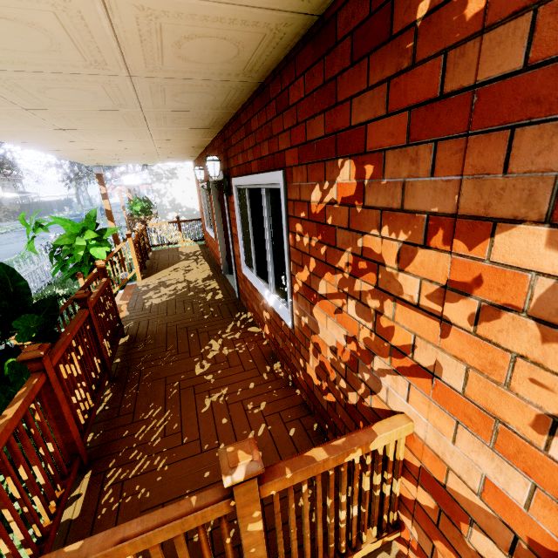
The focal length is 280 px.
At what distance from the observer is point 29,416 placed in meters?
1.66

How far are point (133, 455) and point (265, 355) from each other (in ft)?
5.38

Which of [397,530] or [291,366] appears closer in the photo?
[397,530]

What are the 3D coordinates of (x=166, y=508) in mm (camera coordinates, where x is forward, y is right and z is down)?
(1011, -406, 832)

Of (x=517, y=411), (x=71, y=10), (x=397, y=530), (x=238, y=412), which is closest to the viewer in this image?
(x=517, y=411)

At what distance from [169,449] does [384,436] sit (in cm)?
187

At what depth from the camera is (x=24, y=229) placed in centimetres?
2847

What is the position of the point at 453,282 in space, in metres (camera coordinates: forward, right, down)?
(0.98, 0.61, 0.01)

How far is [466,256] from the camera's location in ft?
3.00

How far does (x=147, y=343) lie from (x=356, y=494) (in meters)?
3.38

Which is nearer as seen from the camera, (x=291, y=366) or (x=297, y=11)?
(x=297, y=11)

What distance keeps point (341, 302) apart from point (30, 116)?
3.58 meters

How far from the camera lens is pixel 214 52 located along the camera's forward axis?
173 cm

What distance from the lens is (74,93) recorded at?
89.5 inches

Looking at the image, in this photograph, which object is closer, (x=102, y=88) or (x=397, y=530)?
(x=397, y=530)

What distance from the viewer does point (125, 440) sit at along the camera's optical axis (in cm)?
241

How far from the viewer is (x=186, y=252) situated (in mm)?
9195

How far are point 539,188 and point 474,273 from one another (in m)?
0.29

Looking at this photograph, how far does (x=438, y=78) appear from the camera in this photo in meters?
0.90

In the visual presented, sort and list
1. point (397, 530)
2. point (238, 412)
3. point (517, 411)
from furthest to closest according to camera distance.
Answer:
point (238, 412) > point (397, 530) > point (517, 411)

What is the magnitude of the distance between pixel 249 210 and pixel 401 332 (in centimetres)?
268

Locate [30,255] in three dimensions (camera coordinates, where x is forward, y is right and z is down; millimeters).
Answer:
(14906, -13299, -1234)

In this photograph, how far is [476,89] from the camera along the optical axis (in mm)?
800
